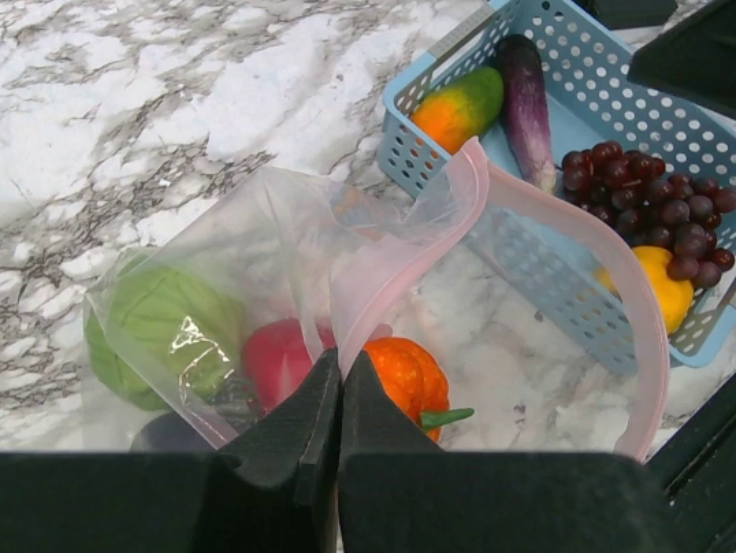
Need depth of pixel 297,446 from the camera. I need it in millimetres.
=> approximately 81 millimetres
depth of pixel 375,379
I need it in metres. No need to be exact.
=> approximately 0.12 metres
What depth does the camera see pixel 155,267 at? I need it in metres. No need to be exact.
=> approximately 0.31 metres
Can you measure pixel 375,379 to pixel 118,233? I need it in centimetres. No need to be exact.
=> approximately 35 centimetres
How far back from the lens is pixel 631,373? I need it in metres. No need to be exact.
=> approximately 0.42 metres
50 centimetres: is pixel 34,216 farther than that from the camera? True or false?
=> false
